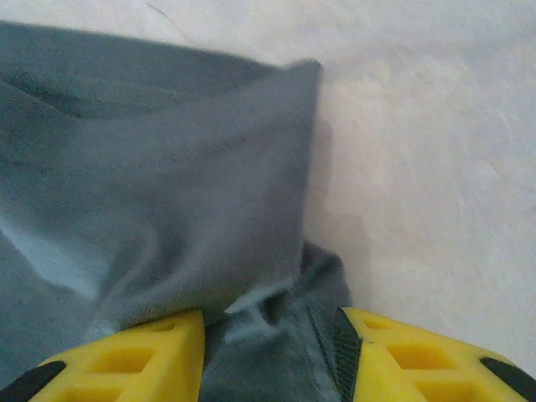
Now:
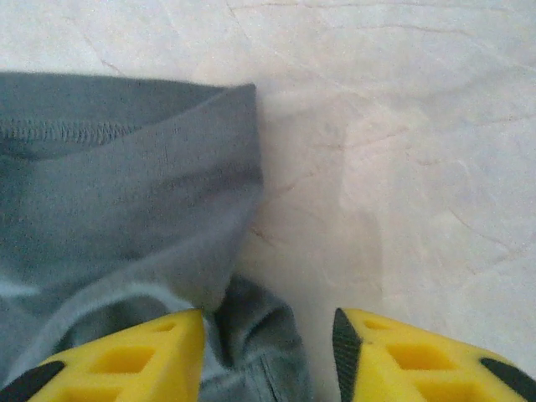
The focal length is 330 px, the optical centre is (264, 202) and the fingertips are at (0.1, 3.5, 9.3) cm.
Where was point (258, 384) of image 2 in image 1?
[302, 331]
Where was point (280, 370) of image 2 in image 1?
[325, 313]
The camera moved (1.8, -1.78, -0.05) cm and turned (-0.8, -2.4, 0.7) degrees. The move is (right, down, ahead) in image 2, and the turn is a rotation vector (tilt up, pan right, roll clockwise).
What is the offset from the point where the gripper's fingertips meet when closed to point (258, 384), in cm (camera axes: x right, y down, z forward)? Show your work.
Match in image 1: (302, 331)
Lens distortion: small
Without the rotation = (302, 331) rotated by (0.8, 2.4, -0.7) degrees = (317, 326)
Shift in x = 317 - 258 = 59 px
Pixels from centre = 317 - 264 = 53 px
Depth = (focal length × move right - pixels from centre × move ahead) / shift = (330 × 1.8 - 53 × (-0.05)) / 59 = (594 - (-2.65)) / 59 = 596.65 / 59 = 10.1 cm
Right of the camera = (x - centre x) × depth / focal length = (258 - 264) × 10.1 / 330 = -0.2 cm
Down from the camera = (y - centre y) × depth / focal length = (384 - 202) × 10.1 / 330 = 5.6 cm
Offset = (right, down, depth) - fingertips = (-0.2, 5.6, 10.1) - (0.1, 3.5, 9.3) = (-0.3, 2.1, 0.8) cm
Between the fingers? no
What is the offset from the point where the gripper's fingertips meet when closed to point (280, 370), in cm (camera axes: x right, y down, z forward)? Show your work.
Match in image 1: (325, 313)
Lens distortion: small
Without the rotation = (325, 313) rotated by (0.8, 2.4, -0.7) degrees = (340, 308)
Shift in y = 308 - 370 = -62 px
Pixels from centre = 308 - 202 = 106 px
Depth = (focal length × move down - pixels from centre × move ahead) / shift = (330 × (-1.78) - 106 × (-0.05)) / (-62) = (-587.4 - (-5.3)) / (-62) = -582.1 / (-62) = 9.4 cm
Right of the camera = (x - centre x) × depth / focal length = (280 - 264) × 9.4 / 330 = 0.5 cm
Down from the camera = (y - centre y) × depth / focal length = (370 - 202) × 9.4 / 330 = 4.8 cm
Offset = (right, down, depth) - fingertips = (0.5, 4.8, 9.4) - (0.1, 3.5, 9.3) = (0.4, 1.3, 0.1) cm
Between the fingers? maybe
